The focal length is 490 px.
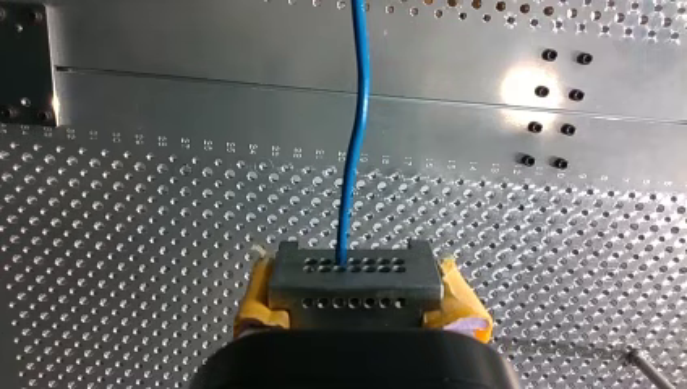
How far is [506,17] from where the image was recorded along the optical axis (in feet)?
1.32

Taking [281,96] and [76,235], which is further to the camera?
[76,235]

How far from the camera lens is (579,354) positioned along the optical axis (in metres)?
0.51

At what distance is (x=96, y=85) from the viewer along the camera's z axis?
419mm

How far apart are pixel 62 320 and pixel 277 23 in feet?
1.18

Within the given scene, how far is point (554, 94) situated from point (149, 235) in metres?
0.39

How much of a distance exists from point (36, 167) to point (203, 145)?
0.502 feet

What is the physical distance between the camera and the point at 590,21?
405 millimetres

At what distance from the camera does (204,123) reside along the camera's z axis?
1.409 feet

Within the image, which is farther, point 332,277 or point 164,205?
point 164,205

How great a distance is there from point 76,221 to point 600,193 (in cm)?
48.6

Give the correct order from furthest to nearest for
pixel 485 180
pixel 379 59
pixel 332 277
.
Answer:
pixel 485 180, pixel 379 59, pixel 332 277

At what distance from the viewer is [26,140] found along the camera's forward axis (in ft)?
1.42

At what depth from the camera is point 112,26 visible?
1.328 ft

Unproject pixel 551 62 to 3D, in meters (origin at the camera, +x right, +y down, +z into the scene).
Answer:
(0.174, -0.123, 0.415)

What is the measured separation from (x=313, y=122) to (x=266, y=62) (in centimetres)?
6.3

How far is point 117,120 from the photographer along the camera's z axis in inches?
16.87

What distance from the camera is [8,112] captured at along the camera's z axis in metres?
0.42

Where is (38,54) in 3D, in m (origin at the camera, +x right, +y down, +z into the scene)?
(-0.256, -0.128, 0.407)

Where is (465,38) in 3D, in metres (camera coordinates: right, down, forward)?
(0.100, -0.142, 0.409)

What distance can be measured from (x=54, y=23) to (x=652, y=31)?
0.50 m

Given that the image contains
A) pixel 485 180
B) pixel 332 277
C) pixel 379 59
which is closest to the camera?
pixel 332 277
